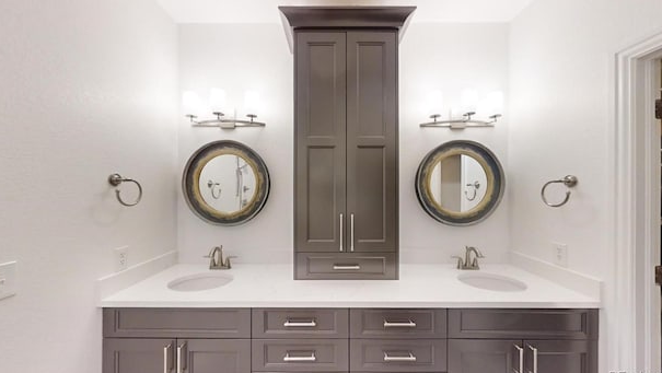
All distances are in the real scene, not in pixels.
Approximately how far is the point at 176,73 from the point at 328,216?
1.53 m

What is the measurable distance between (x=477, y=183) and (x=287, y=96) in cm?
149

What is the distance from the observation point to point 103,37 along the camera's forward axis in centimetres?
159

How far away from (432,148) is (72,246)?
2156 mm

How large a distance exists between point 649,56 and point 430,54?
122 centimetres

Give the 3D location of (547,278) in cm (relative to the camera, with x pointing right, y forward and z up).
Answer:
(128, 192, -54)

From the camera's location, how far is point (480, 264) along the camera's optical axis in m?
2.34

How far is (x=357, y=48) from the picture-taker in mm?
1925

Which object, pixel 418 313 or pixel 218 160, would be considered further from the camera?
pixel 218 160

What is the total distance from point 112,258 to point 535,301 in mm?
2124

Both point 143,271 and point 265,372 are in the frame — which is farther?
point 143,271

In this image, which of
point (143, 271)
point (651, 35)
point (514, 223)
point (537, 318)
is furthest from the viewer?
point (514, 223)

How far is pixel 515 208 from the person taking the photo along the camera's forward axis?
7.54 ft

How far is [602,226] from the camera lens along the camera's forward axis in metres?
1.57

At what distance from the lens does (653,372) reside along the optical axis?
4.81ft

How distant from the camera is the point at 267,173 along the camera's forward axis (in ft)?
7.59

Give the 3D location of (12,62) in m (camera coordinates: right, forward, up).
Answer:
(-1.10, 1.12, 0.43)

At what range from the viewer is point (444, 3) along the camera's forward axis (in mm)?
2123

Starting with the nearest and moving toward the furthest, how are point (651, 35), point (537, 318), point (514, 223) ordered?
point (651, 35) < point (537, 318) < point (514, 223)

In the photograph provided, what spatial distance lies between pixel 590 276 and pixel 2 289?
8.06 ft

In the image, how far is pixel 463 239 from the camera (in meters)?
2.35

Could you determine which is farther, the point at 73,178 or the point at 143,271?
the point at 143,271

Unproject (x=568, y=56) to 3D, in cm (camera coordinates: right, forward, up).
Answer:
(130, 179, 71)
